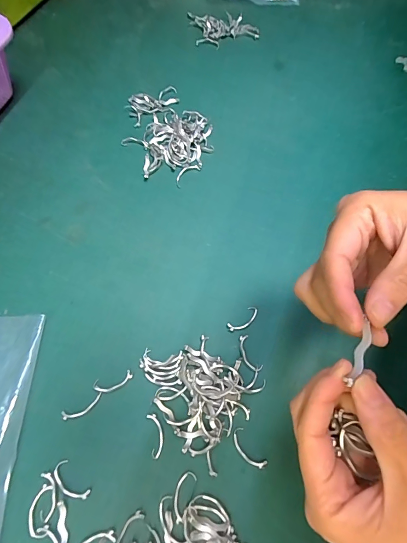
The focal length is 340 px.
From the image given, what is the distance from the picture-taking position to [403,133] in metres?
0.428

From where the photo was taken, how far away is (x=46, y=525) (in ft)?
0.802

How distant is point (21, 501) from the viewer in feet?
0.821

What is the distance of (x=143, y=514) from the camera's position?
25.0 cm

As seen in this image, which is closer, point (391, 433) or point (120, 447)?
point (391, 433)

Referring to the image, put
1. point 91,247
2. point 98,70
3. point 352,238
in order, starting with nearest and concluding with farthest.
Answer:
point 352,238 < point 91,247 < point 98,70

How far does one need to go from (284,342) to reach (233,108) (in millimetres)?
308

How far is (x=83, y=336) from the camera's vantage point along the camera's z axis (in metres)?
0.309

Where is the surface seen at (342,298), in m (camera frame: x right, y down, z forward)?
(0.068, 0.013, 0.166)

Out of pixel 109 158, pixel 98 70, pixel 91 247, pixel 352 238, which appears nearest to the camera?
pixel 352 238

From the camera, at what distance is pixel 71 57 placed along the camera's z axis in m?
0.478

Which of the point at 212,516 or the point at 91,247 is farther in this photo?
the point at 91,247

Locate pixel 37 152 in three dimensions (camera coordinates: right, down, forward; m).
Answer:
(-0.193, -0.138, 0.395)

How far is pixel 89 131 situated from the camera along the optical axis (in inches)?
16.46

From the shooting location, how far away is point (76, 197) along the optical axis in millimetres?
372

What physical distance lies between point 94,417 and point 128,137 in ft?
1.013

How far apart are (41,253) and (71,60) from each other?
1.011 feet

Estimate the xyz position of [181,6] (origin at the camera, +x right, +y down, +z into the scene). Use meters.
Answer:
(-0.035, -0.416, 0.534)

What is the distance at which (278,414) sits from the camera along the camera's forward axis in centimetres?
28.4

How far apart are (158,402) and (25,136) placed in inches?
13.58

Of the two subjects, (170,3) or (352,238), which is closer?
(352,238)

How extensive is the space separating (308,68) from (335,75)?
40 millimetres

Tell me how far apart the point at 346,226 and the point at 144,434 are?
0.714 ft
